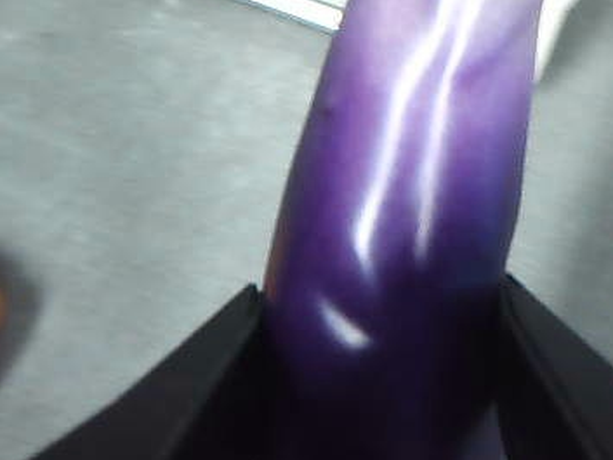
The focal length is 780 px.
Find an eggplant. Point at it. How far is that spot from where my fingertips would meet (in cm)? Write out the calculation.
Where the fingertips would meet: at (379, 307), depth ≈ 12.3 cm
Eggplant: at (403, 190), depth ≈ 9.4 cm
Ahead = object depth - fingertip depth = 9.4 - 12.3 = -2.9 cm
Right of the fingertips ≈ 0.3 cm
Down from the fingertips ≈ -2.1 cm
Distance = √(ahead² + right² + down²) = √((-2.9)² + 0.3² + (-2.1)²) = 3.6 cm
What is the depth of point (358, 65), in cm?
9.8
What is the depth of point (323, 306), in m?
0.096
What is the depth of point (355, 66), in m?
0.098
